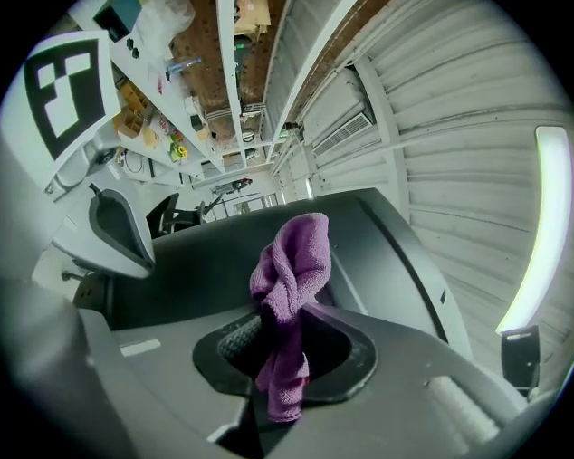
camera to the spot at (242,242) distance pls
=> Around 0.171 m.
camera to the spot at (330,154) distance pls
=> Around 2.191 m.
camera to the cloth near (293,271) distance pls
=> Around 0.109 m.
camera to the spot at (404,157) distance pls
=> Around 1.026 m.
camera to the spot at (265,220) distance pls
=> Around 0.195 m.
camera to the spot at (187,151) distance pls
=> Around 1.363 m.
